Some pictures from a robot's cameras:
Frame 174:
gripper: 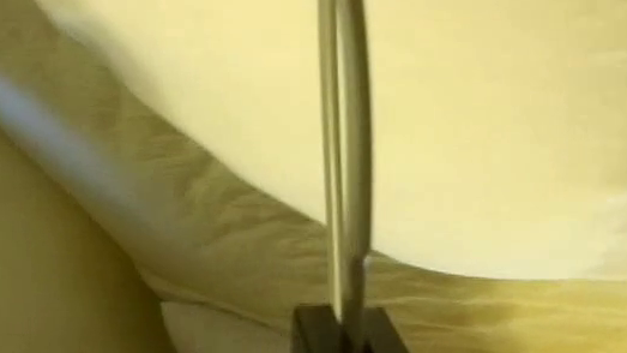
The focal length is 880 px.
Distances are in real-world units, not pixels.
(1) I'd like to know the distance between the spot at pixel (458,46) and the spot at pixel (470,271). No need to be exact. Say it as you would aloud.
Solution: twenty-one centimetres
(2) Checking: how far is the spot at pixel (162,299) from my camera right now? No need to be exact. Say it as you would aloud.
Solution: two hundred seventeen centimetres
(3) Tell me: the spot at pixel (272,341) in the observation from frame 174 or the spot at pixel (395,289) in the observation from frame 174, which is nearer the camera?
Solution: the spot at pixel (395,289) in the observation from frame 174
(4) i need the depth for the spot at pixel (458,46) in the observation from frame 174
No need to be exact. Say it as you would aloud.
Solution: forty-two centimetres
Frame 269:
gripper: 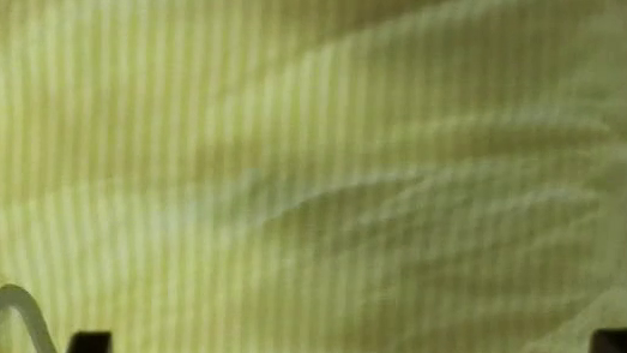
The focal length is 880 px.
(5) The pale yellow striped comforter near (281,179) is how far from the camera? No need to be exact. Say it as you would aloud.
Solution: thirty-nine centimetres
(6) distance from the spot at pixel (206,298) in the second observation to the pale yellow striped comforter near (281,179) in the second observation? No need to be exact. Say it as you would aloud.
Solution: seven centimetres
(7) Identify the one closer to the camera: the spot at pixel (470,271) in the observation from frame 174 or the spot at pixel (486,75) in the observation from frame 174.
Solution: the spot at pixel (486,75) in the observation from frame 174
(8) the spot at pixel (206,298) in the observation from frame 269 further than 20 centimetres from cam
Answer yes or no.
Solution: yes
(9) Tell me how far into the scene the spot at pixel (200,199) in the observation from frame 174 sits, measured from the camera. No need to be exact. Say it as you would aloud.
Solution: one hundred forty-three centimetres
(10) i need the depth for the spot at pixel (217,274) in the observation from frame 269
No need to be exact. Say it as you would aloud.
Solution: forty-one centimetres
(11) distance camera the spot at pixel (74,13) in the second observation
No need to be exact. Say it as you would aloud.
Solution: thirty-seven centimetres
